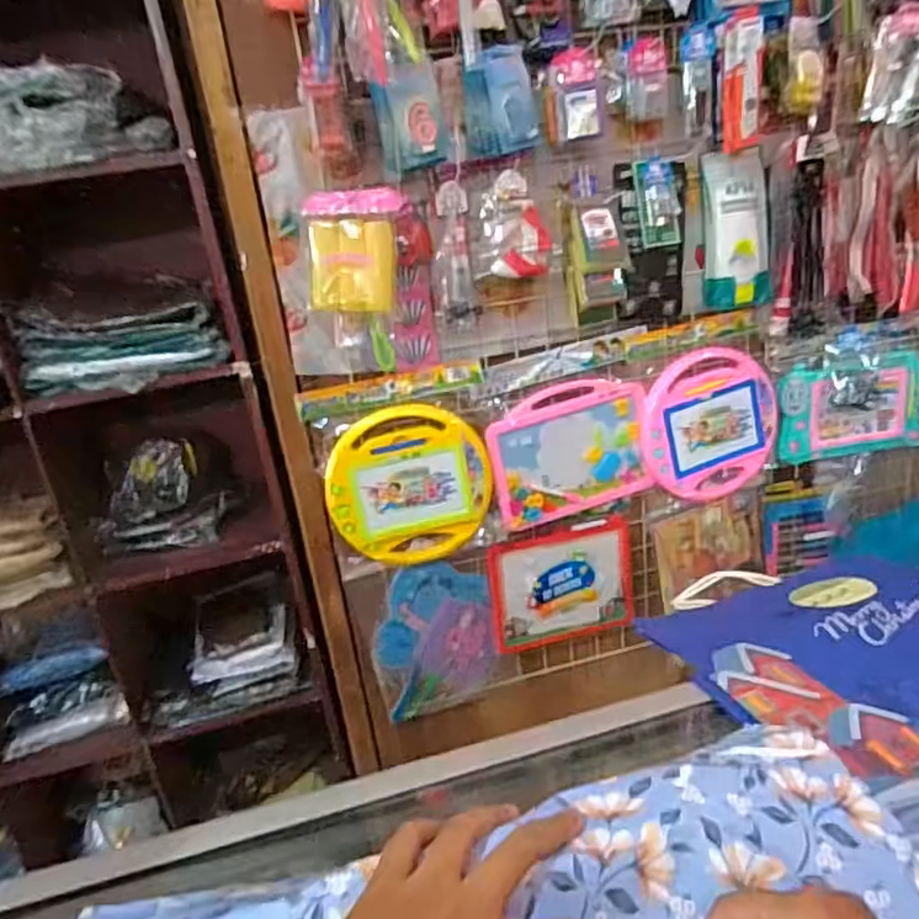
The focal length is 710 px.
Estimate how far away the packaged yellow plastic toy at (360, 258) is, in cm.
105.2
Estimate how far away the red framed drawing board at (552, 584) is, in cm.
137.2
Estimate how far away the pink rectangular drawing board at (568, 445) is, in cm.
128.1
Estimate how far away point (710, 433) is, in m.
1.32
